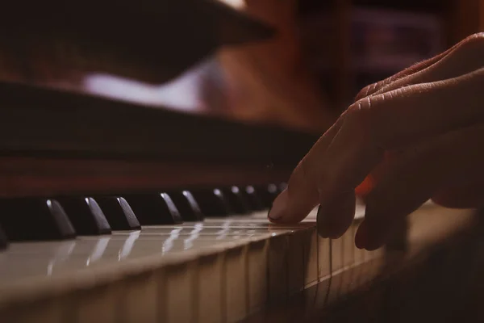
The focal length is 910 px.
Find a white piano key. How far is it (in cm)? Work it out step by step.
Position in the image: (257, 274)
Opposite edges: (255, 312), (259, 241)
Apparent span = sqrt((259 - 255)^2 + (312 - 241)^2) = 71 px
True span ≈ 2.1 cm
Distance = focal length * true span / apparent span = 910 * 2.1 / 71 = 26.9 cm
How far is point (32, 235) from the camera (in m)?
0.279
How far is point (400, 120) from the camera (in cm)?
29.7
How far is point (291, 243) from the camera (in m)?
0.292
